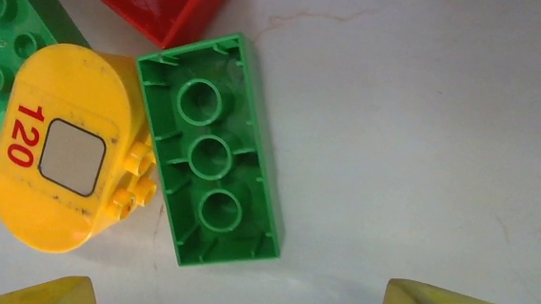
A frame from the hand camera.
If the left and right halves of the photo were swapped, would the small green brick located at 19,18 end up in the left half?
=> No.
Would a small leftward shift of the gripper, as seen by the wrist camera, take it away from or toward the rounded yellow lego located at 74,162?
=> Toward.
